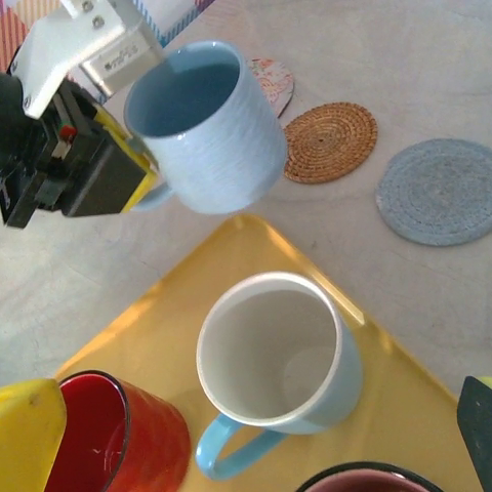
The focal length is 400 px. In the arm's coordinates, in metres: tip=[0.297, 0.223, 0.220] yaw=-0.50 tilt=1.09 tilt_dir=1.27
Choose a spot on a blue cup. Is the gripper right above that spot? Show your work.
Blue cup: at (204, 129)
Spot straight below the gripper: (377, 475)
Gap right in the picture ≈ -0.055 m
Gap up in the picture ≈ 0.178 m
Picture right, in the arm's axes = (cos(yaw), sin(yaw)) = (cos(-0.50), sin(-0.50)) = (0.878, -0.479)
Picture up, in the arm's axes = (-sin(yaw), cos(yaw)) = (0.479, 0.878)
Move = gap right * picture right + gap up * picture up = -0.055 * (0.878, -0.479) + 0.178 * (0.479, 0.878) = (0.037, 0.183) m
New position = tip + move = (0.297, 0.223) + (0.037, 0.183) = (0.334, 0.406) m
Distance to move = sqrt(0.037^2 + 0.183^2) = 0.187 m
Lined up (within 0.02 m)? 0.187 >= 0.02, so no
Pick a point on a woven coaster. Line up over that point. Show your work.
Woven coaster: at (330, 141)
Spot straight below the gripper: (377, 475)
Gap right in the picture ≈ 0.004 m
Gap up in the picture ≈ 0.297 m
Picture right, in the arm's axes = (cos(yaw), sin(yaw)) = (cos(-0.50), sin(-0.50)) = (0.878, -0.479)
Picture up, in the arm's axes = (-sin(yaw), cos(yaw)) = (0.479, 0.878)
Move = gap right * picture right + gap up * picture up = 0.004 * (0.878, -0.479) + 0.297 * (0.479, 0.878) = (0.146, 0.259) m
New position = tip + move = (0.297, 0.223) + (0.146, 0.259) = (0.443, 0.482) m
Distance to move = sqrt(0.146^2 + 0.259^2) = 0.297 m
Lined up already (within 0.02 m)? 0.297 >= 0.02, so no
